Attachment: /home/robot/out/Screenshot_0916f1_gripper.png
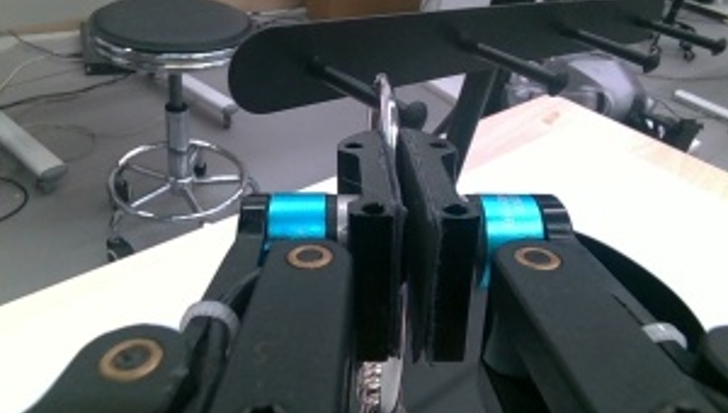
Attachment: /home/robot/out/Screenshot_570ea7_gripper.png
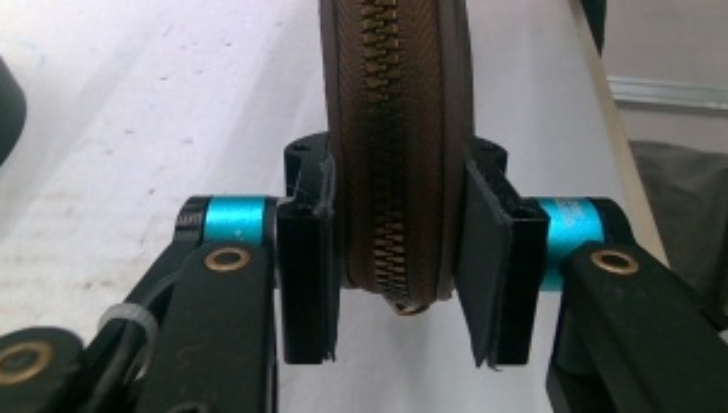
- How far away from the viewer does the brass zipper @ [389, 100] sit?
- 8.6 cm
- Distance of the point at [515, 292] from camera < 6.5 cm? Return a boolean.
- False
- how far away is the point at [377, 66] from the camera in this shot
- 8.5 cm
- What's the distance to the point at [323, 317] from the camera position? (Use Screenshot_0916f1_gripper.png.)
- 6.3 cm
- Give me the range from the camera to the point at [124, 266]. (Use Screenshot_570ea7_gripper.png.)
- 20.4 cm
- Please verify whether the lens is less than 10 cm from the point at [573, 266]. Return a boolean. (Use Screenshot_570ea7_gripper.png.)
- True
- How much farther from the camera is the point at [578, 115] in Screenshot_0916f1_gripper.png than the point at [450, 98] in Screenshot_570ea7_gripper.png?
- 56.0 cm
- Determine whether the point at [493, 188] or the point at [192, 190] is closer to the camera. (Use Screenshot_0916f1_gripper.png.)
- The point at [493, 188]
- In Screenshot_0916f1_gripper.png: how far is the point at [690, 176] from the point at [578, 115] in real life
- 14.4 cm
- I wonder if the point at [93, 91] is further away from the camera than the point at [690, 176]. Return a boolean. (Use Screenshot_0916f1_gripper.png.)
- True
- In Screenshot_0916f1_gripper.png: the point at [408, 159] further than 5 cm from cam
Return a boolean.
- True
